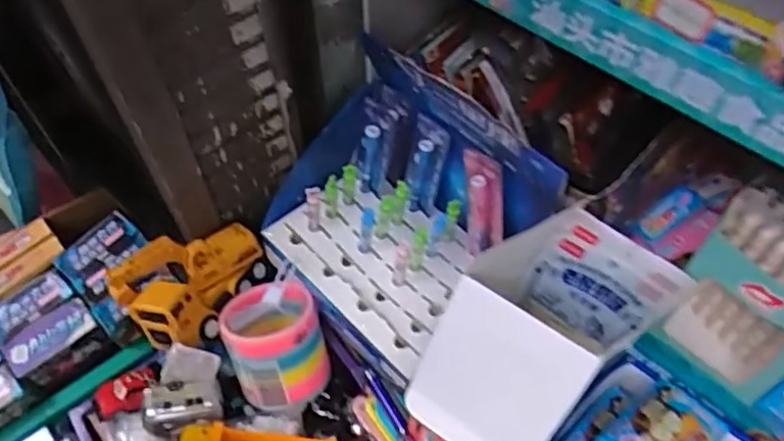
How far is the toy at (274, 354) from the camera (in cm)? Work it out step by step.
Edge pixels: (260, 284), (293, 411)
Real size ≈ 12.5 cm
Apparent size = sqrt((293 - 260)^2 + (411 - 284)^2) = 131 px
Focal length ≈ 650 px
Distance from the camera = focal length * real size / apparent size = 650 * 12.5 / 131 = 62.0 cm
